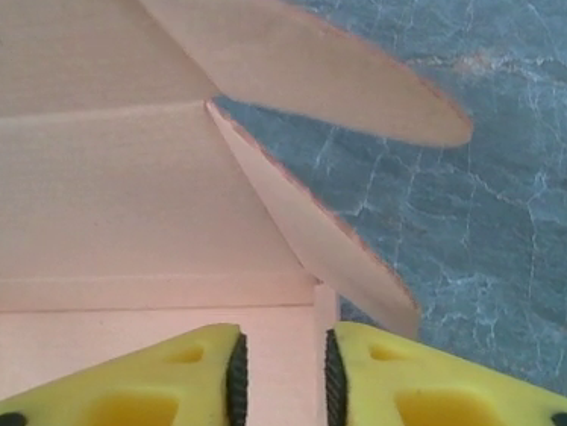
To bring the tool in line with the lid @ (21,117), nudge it left.
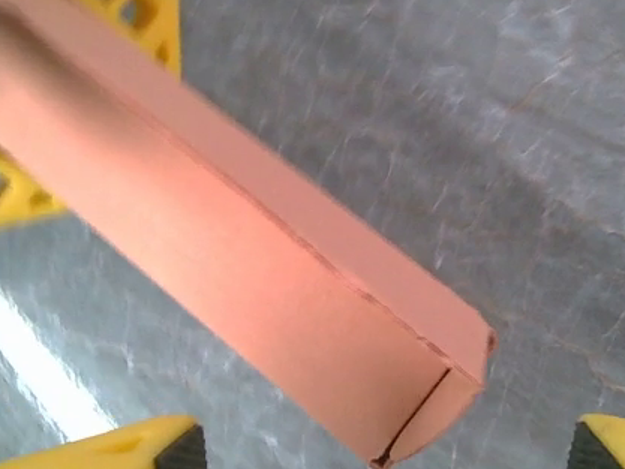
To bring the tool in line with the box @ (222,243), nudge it left.
